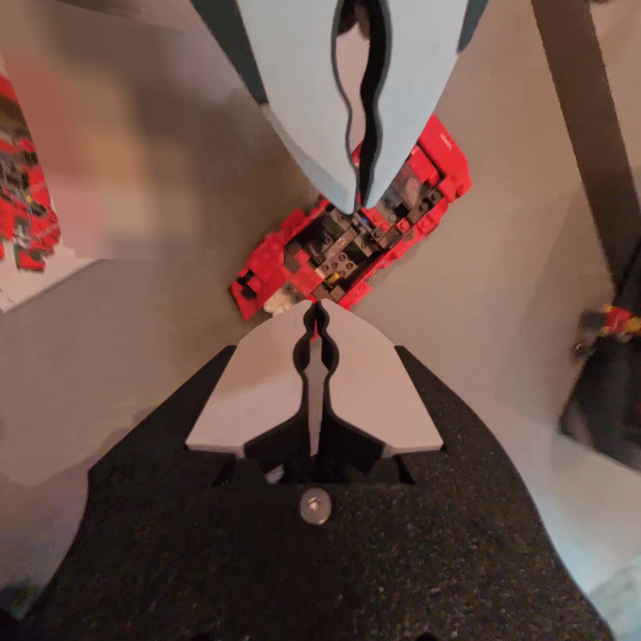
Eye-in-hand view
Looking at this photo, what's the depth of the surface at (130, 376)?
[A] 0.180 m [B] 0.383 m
[A] 0.180 m

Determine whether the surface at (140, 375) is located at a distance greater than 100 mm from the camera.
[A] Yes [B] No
[A] Yes

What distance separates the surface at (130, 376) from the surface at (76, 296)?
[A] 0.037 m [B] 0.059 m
[B] 0.059 m

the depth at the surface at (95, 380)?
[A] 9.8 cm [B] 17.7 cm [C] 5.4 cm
[B] 17.7 cm

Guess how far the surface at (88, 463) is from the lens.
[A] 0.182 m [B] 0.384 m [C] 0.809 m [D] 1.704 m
[A] 0.182 m

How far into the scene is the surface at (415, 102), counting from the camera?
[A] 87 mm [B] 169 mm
[A] 87 mm

